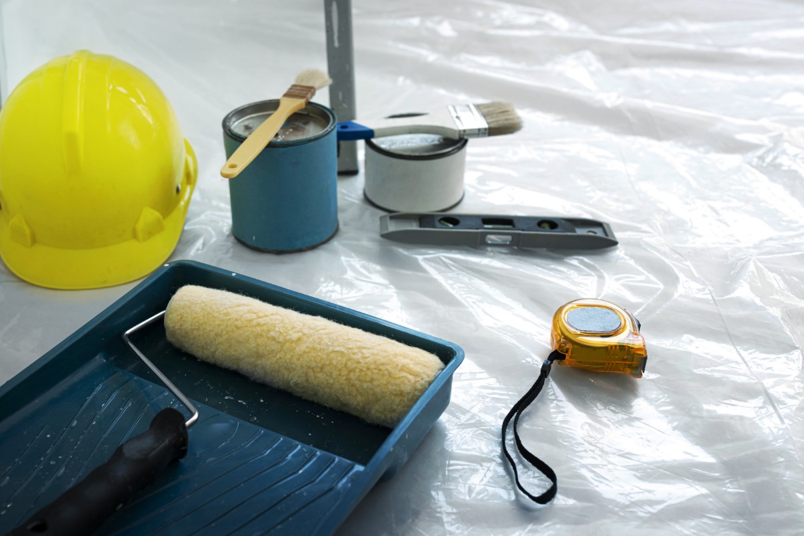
length (the fuzzy roller cover): 9 inches
gripper opening for the blue paint can at pixel column 285, row 179: 4 inches
the blue paint can at pixel column 285, row 179 measured length: 6 inches
